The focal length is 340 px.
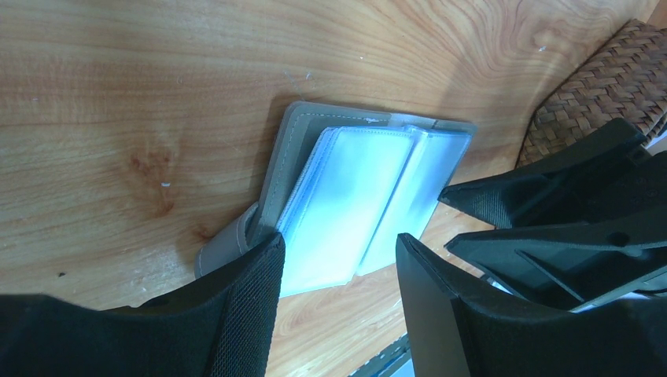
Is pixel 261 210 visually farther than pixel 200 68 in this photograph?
Yes

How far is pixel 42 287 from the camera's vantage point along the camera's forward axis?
0.097 metres

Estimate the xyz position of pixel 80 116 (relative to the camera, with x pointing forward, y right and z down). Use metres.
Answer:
(0.081, -0.063, -0.018)

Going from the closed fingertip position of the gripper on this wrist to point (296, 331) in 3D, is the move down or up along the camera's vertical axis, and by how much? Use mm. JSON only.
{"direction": "down", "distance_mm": 74}

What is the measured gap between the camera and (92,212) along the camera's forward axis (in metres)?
0.095

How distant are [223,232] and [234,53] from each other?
6.5cm

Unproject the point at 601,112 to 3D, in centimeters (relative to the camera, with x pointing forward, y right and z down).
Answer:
(28.1, 21.9, -6.7)

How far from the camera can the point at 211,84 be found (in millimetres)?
98

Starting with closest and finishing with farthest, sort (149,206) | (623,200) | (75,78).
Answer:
(75,78), (149,206), (623,200)

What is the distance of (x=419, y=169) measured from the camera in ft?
0.628

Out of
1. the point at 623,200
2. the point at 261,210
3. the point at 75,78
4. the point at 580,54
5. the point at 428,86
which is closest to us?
the point at 75,78

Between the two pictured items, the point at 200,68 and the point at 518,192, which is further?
the point at 518,192

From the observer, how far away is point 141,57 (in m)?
0.083

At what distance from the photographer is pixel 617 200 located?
0.201 m

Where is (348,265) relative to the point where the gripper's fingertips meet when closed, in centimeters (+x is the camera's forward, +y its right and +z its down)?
(4.4, 0.6, 2.4)

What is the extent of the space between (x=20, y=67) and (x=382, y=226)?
0.165 metres

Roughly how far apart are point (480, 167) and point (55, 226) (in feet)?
0.932

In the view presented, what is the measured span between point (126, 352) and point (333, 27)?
108 millimetres

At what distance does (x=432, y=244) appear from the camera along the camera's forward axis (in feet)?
1.038

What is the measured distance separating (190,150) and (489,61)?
0.179 meters

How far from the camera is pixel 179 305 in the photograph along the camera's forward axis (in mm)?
67

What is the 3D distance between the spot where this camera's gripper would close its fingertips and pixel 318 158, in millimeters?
37

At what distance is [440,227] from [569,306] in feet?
0.402

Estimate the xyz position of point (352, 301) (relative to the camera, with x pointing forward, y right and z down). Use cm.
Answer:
(26.2, 1.0, 8.4)

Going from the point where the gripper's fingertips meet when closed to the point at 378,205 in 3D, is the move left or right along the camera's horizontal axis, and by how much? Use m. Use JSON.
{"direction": "right", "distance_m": 0.021}

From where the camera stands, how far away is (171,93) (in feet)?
0.303

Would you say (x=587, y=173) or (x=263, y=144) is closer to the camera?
(x=263, y=144)
